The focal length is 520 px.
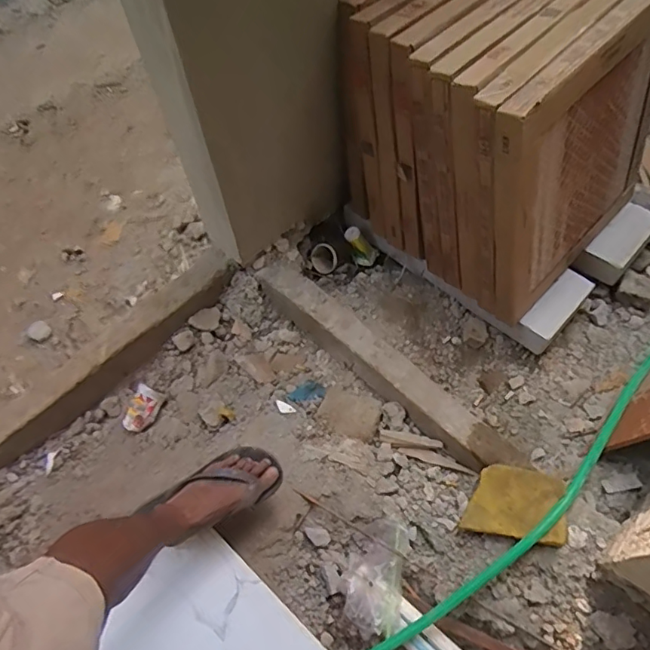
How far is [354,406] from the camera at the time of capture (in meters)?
1.111

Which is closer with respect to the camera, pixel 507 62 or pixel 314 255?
pixel 507 62

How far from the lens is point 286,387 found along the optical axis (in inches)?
46.03

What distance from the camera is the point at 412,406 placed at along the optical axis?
107.2 centimetres

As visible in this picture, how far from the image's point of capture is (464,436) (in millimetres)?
1012

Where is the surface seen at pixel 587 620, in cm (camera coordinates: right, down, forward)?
(44.3, 50.0, 88.2)

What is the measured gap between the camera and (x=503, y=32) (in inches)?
34.24

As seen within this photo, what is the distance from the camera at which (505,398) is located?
1.146 m

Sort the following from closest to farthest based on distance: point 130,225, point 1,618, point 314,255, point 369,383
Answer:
point 1,618 → point 369,383 → point 314,255 → point 130,225

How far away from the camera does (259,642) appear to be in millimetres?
870

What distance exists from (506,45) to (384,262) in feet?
1.854

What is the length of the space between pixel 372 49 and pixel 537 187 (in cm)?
36.7

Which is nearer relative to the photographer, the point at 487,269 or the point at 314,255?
the point at 487,269

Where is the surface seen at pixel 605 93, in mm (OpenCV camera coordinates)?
(491, -404, 913)

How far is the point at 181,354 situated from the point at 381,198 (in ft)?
1.900

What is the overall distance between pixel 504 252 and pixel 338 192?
1.550ft

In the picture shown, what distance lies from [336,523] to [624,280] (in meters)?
0.863

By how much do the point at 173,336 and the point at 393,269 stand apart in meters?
0.558

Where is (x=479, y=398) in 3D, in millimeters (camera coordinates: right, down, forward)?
(342, 162, 1150)

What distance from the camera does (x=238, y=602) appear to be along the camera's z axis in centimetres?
89.7

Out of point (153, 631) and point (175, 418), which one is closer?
point (153, 631)

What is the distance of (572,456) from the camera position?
1.043m

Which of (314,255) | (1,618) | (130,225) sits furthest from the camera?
(130,225)
